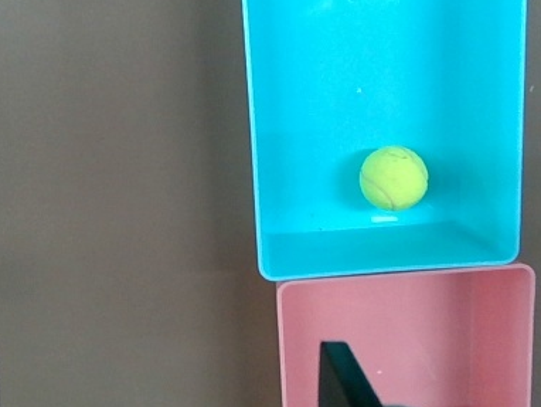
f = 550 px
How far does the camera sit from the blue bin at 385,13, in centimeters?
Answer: ~55.9 centimeters
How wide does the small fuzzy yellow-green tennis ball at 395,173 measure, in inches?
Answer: ~2.5 inches
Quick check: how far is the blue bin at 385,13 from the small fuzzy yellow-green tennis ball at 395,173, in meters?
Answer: ~0.165 meters
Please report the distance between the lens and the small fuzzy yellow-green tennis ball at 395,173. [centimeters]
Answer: ~53.4 centimeters
